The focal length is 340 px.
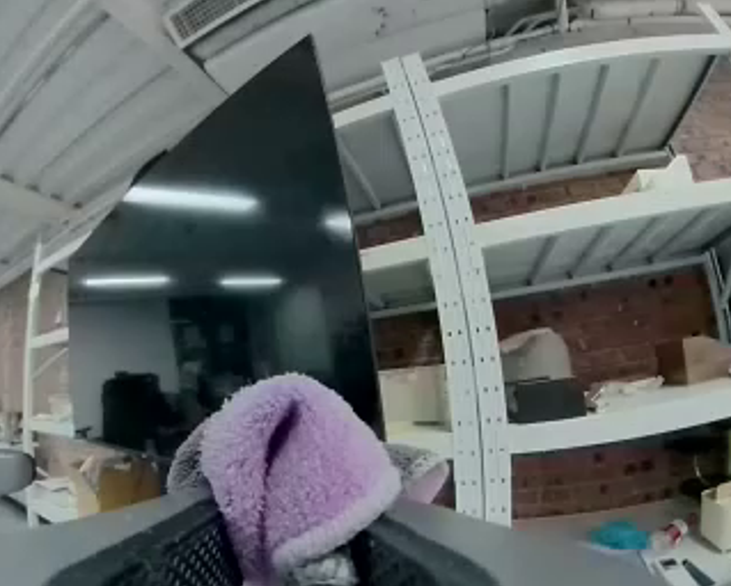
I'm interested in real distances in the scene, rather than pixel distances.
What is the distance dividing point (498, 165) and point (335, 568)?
1478 millimetres

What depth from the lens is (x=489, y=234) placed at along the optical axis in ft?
2.590

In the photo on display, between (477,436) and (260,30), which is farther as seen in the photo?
(260,30)

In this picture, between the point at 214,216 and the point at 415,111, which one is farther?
the point at 415,111

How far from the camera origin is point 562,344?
1.101 meters

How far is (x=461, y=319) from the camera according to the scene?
2.496 ft

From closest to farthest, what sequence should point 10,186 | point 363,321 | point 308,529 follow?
point 308,529, point 363,321, point 10,186

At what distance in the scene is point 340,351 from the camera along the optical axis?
45.3 centimetres

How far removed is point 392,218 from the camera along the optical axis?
1.544m

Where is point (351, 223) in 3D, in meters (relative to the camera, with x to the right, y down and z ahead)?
(-0.017, -0.093, 0.462)

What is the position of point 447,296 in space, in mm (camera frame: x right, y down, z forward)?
(182, 7, 779)

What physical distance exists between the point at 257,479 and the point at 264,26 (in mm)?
1787

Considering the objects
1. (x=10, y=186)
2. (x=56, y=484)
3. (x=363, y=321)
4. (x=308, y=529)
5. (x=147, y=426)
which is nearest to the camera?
(x=308, y=529)

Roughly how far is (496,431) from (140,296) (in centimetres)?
86.9

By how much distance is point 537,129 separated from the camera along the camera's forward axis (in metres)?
1.128

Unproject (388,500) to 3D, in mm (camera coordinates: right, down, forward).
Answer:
(8, 53, 82)

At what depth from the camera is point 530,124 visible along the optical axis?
109.7 cm

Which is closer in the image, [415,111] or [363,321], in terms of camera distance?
[363,321]

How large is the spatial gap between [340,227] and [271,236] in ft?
0.412

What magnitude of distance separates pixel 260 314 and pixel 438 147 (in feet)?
2.076

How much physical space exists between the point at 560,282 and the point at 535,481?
0.742m

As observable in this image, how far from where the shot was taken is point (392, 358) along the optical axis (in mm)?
1440

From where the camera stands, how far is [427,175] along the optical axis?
0.853 metres
